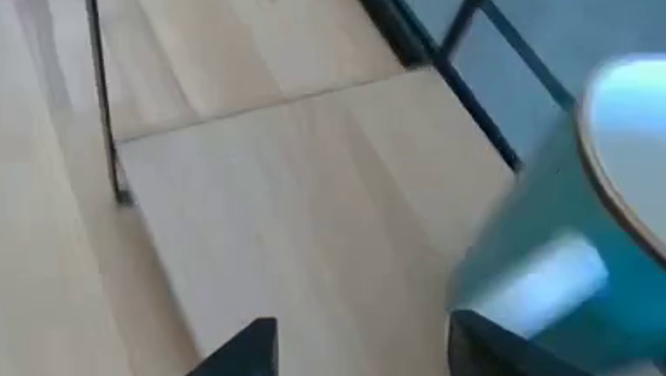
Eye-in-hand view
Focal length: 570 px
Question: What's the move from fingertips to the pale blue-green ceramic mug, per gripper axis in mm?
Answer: right 85 millimetres, up 5 millimetres, forward 45 millimetres

